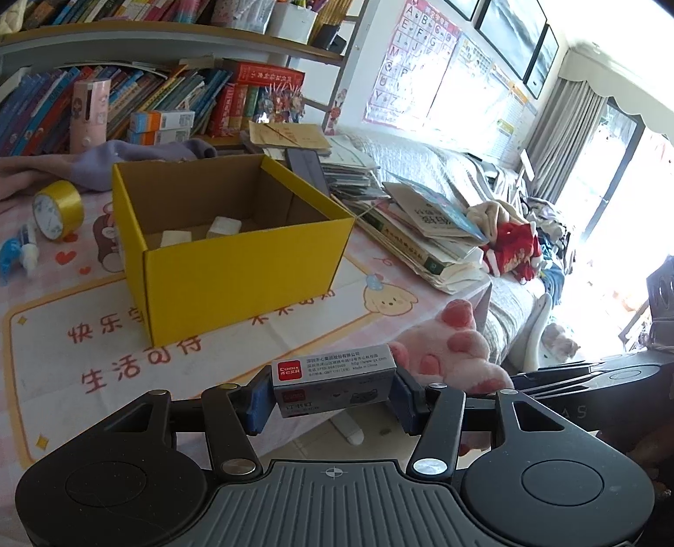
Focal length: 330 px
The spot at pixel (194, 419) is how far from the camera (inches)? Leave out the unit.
3.2
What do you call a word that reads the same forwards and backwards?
It is called a palindrome.
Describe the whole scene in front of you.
A cluttered room has a table with a pink and white printed cover, holding an open yellow box, a roll of tape and stacks of papers and books. Shelves full of books stand behind the table, and on the right a covered piece of furniture is piled with clothes near a bright, curtained window. In the foreground, black gripper jaws hold a small white box with a red mark on it.
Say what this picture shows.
It shows a black gripper holding a small white box in front of a table with an open yellow box, in a bright, cluttered room full of books.
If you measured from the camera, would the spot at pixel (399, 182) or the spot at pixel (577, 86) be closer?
spot at pixel (399, 182)
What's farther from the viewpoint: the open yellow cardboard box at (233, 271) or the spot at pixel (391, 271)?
spot at pixel (391, 271)
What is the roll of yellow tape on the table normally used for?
Sealing or sticking things together
